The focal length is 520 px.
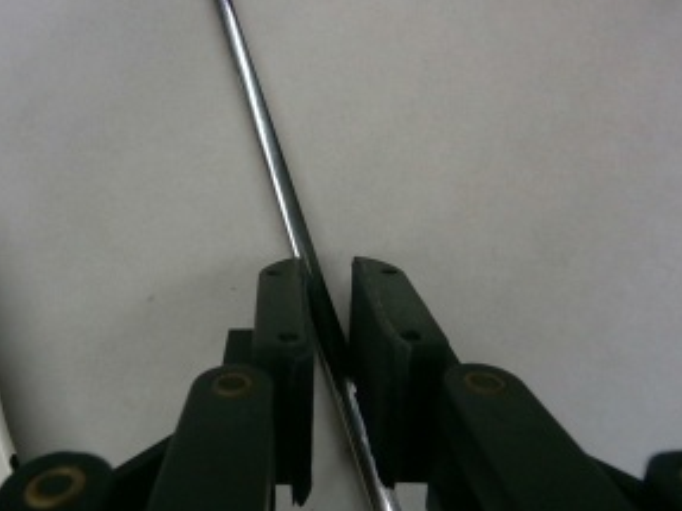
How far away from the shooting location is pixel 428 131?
119 millimetres

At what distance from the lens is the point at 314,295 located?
10.2 cm

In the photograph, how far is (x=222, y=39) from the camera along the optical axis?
0.112 metres

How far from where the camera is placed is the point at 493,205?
12.0cm

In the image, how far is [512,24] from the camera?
12.3 centimetres

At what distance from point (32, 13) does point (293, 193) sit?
6.9cm

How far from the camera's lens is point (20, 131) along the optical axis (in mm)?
104

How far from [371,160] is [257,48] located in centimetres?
3.5

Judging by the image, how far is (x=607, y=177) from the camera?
0.410 ft

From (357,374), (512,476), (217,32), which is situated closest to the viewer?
(512,476)

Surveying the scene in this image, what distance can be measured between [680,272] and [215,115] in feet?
0.366

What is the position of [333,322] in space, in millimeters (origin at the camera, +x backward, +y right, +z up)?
(-98, -2, -13)

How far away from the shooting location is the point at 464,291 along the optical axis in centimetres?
11.8

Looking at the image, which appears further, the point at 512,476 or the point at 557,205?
the point at 557,205

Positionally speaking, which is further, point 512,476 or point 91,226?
point 91,226

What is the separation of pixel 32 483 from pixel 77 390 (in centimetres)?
5.6

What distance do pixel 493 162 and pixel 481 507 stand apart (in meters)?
0.081

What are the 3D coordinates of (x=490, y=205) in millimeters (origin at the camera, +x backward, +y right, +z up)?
(-120, 33, 11)

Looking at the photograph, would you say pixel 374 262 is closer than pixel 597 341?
Yes

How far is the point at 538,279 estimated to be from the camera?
12.1 cm

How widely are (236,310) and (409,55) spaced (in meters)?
0.069

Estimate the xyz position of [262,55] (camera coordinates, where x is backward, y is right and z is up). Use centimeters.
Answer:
(-11.4, -1.8, 4.4)

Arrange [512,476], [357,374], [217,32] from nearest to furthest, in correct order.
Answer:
[512,476]
[357,374]
[217,32]
